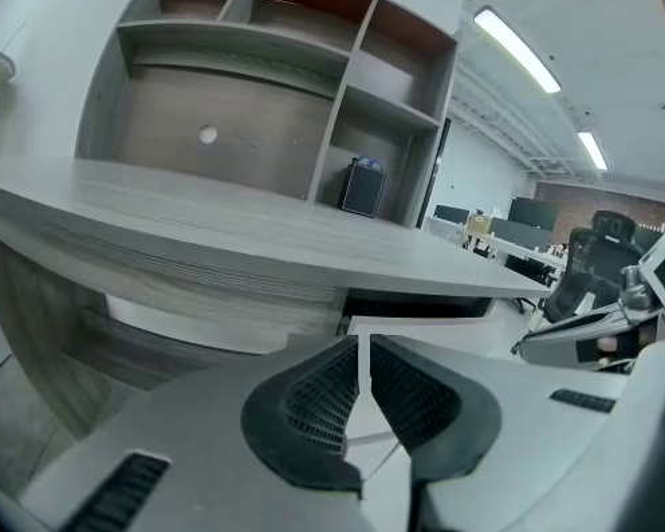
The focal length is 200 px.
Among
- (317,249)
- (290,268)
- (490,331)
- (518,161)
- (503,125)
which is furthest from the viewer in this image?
(518,161)

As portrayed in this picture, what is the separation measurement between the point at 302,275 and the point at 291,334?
91 millimetres

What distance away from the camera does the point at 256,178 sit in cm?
48.5

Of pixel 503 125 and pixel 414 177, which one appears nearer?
pixel 414 177

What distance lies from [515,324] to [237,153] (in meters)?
2.52

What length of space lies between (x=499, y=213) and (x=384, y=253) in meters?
2.96

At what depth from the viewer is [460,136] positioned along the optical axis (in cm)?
276.3

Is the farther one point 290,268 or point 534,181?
point 534,181

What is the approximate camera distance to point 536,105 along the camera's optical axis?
1.39 m

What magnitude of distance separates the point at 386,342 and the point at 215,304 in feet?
0.44

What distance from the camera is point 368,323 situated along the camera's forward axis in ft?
0.52

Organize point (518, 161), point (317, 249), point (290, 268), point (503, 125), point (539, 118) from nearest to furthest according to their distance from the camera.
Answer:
1. point (290, 268)
2. point (317, 249)
3. point (539, 118)
4. point (503, 125)
5. point (518, 161)

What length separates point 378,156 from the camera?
50.1 cm

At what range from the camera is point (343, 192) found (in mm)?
463

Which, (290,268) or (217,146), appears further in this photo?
(217,146)

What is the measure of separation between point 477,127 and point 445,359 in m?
4.31

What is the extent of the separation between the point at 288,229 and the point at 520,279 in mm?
302

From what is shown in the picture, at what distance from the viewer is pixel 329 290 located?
16.6 centimetres

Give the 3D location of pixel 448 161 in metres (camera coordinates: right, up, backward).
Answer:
(2.052, 1.874, -2.945)

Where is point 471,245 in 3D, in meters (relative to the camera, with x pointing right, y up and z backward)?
(1.842, 0.234, -2.299)

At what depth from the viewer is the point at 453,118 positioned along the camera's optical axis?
8.577ft

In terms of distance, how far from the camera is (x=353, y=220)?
33.8 cm

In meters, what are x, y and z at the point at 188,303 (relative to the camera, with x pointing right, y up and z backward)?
(-0.117, -0.032, -0.153)
